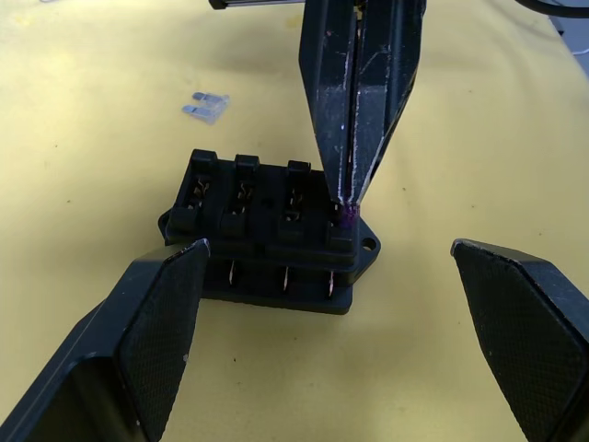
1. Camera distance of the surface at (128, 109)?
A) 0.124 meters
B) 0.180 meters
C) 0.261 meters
B
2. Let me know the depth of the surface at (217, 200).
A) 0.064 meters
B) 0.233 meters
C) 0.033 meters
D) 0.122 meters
D
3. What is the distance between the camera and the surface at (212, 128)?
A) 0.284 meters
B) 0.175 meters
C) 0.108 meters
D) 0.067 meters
B
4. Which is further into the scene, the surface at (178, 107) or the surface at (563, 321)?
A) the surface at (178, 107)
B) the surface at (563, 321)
A
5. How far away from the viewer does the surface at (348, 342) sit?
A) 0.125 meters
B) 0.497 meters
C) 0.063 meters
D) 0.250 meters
A
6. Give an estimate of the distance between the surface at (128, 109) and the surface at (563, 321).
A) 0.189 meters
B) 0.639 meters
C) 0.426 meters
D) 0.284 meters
A
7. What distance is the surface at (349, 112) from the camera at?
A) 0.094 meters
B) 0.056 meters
A
